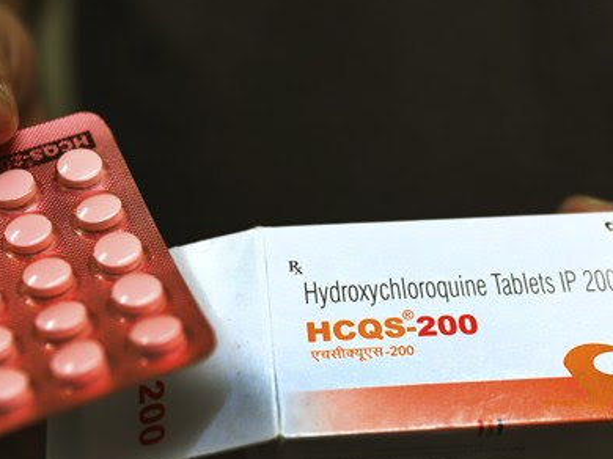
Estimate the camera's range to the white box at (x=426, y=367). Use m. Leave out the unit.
0.345
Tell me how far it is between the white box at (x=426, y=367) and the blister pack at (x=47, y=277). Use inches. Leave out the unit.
3.4
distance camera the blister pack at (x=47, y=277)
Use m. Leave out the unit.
0.342
